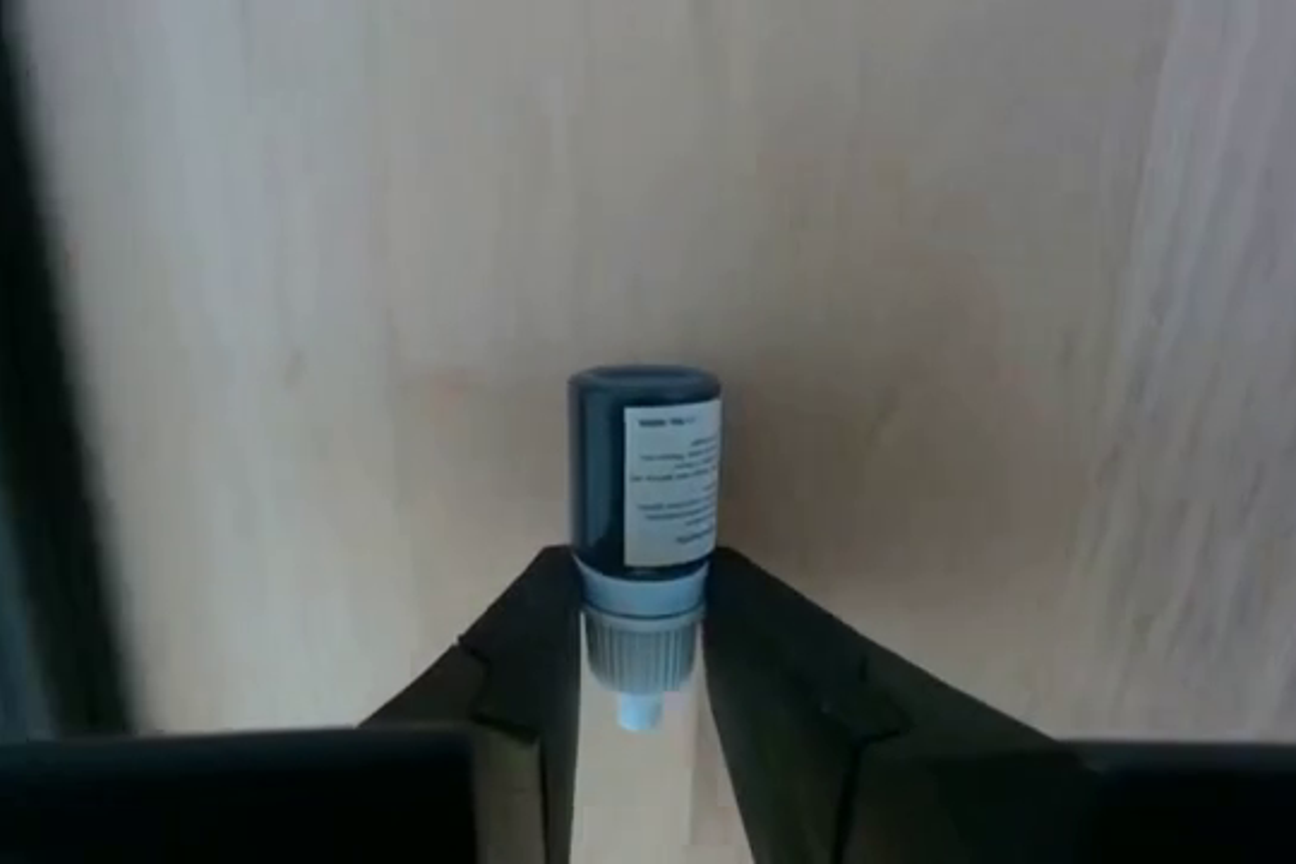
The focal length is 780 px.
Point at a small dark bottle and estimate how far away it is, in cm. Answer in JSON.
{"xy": [642, 476], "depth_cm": 8.4}
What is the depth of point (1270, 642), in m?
0.09
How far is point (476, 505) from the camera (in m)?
0.11
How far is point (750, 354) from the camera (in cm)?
9.7
